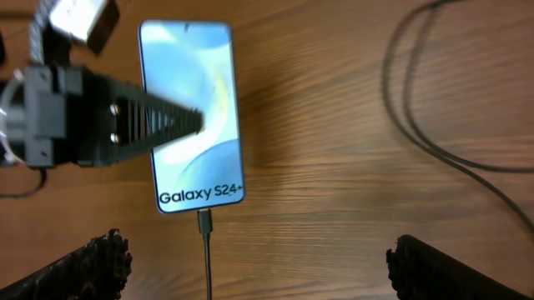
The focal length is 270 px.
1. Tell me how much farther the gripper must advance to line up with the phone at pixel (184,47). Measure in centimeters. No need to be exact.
Approximately 17 cm.
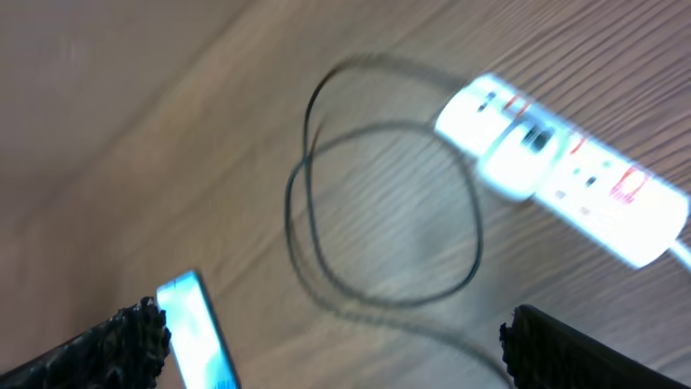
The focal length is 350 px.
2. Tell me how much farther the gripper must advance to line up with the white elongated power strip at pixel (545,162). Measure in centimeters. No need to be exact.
Approximately 19 cm.
